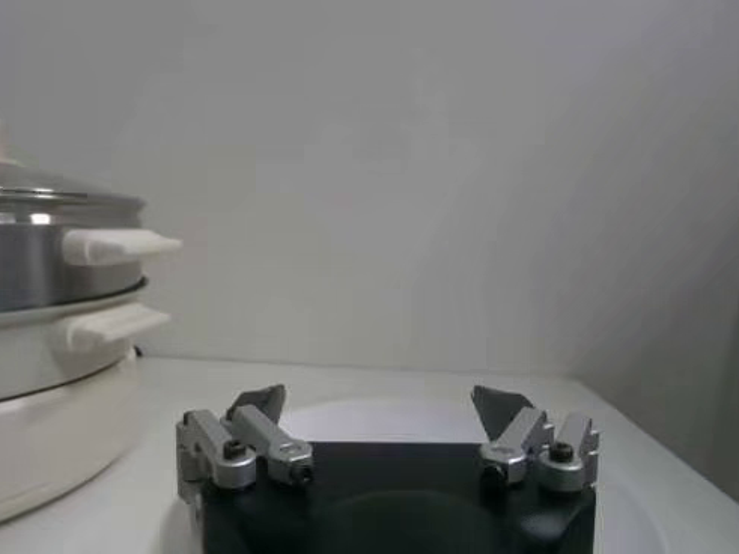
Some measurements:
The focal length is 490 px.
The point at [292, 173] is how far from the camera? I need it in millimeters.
654 mm
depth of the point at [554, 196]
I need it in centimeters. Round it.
66 cm
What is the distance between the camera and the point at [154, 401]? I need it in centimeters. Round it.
55 cm
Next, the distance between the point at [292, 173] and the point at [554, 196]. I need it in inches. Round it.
14 in
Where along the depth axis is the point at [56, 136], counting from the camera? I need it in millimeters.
653 mm
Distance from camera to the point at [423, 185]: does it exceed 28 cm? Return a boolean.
true
